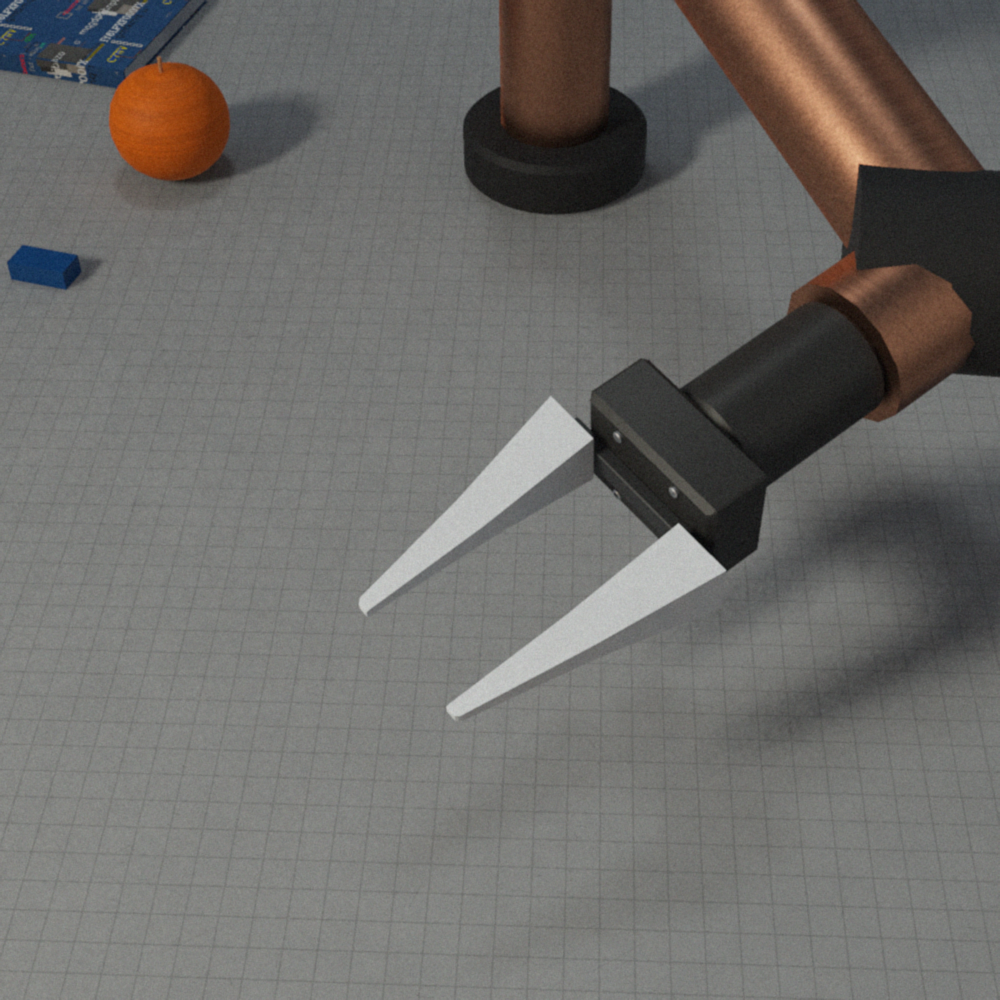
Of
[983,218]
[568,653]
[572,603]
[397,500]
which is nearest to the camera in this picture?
[568,653]

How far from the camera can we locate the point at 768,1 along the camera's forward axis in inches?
30.21

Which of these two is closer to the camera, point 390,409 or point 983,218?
point 983,218

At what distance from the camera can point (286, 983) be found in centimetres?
66.7

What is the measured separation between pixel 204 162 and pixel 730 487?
21.14 inches

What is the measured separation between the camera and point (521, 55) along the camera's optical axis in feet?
3.304

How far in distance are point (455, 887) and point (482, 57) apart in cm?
68.7

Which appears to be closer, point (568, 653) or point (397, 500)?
point (568, 653)

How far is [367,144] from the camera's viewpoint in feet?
3.657

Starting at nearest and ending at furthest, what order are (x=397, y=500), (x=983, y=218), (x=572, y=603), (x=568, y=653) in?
(x=568, y=653) → (x=983, y=218) → (x=572, y=603) → (x=397, y=500)

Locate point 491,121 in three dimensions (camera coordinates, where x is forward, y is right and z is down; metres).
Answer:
(1.067, -0.005, -0.239)

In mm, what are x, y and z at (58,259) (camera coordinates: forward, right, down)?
(1004, -263, -143)

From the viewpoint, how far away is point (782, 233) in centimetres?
103.3

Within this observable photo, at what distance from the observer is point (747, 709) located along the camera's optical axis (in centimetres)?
76.4

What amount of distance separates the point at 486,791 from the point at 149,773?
0.489 ft

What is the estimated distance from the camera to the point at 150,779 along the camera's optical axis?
0.740m

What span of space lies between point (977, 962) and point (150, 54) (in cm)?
84.9

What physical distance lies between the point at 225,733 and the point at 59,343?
312 mm

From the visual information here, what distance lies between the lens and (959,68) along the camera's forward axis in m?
1.174

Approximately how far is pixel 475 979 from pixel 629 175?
1.831 feet

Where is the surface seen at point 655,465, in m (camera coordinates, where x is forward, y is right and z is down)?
(0.663, 0.061, -0.014)

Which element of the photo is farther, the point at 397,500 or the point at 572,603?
the point at 397,500

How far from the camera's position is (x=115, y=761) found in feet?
2.454
